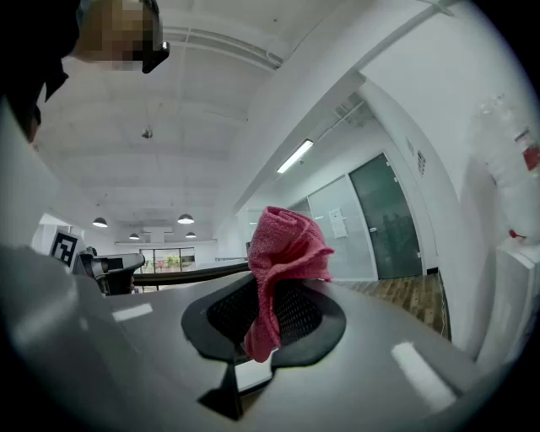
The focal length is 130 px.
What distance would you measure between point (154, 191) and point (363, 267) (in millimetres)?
6162

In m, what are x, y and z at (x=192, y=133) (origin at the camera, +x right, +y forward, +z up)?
(-1.610, 2.184, 1.592)

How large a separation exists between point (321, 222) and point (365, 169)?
1.553 meters

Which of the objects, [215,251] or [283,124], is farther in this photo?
[215,251]

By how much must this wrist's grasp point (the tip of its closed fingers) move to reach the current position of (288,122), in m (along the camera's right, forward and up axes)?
(0.192, 1.023, 0.932)

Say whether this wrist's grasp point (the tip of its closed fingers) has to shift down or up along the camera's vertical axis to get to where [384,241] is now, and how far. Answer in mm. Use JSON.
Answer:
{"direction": "down", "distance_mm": 543}

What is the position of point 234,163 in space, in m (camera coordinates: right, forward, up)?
(-0.742, 2.564, 0.993)

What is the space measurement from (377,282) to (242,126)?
4.103m

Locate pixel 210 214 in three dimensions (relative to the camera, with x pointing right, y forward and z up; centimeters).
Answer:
(-281.9, 570.7, -23.5)

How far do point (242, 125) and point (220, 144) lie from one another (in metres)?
0.773

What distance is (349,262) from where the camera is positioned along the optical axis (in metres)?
2.373

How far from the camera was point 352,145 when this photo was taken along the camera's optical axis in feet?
7.399

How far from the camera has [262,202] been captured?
395.7cm

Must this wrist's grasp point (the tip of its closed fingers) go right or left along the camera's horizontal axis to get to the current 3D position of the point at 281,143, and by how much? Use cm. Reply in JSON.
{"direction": "right", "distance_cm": 12.8}

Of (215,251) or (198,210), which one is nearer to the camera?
(198,210)

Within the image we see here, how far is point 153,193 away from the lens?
344.8cm

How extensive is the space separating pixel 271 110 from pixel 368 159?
2.017 meters

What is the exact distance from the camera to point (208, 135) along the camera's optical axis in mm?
2353

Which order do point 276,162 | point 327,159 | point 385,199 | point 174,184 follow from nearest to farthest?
1. point 276,162
2. point 385,199
3. point 327,159
4. point 174,184

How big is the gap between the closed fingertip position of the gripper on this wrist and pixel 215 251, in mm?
7448

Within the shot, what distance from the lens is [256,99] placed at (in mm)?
1725

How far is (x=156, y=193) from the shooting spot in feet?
11.459

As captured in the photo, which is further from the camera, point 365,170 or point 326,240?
point 326,240

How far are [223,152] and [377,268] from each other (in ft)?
14.088

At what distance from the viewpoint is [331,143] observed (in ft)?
8.731

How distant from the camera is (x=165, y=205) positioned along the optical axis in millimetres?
4207

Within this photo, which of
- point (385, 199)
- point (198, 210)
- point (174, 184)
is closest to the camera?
point (385, 199)
